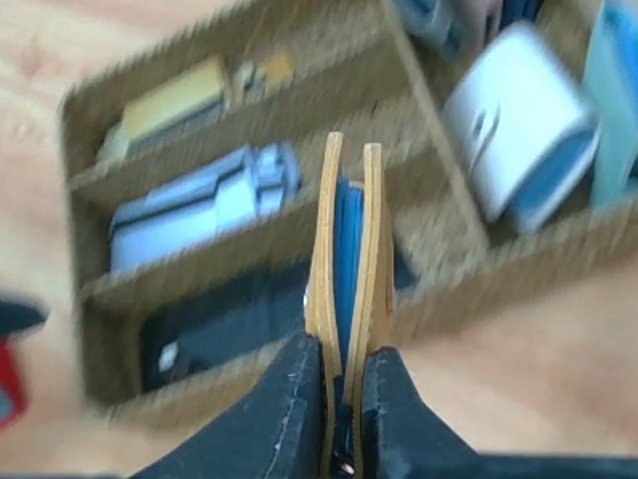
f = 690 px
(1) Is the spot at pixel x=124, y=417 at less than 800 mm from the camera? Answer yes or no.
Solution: Yes.
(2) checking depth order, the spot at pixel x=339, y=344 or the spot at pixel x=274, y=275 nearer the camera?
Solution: The spot at pixel x=339, y=344 is closer to the camera.
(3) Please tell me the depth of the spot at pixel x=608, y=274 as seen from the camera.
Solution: It's 372 mm away.
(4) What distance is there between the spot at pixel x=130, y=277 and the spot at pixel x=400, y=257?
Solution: That's roughly 167 mm.
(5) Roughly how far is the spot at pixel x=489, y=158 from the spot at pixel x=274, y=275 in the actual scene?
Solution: It's about 157 mm.
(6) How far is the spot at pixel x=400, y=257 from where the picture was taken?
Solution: It's 426 mm away.
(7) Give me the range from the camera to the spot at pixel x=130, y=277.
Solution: It's roughly 436 mm from the lens.
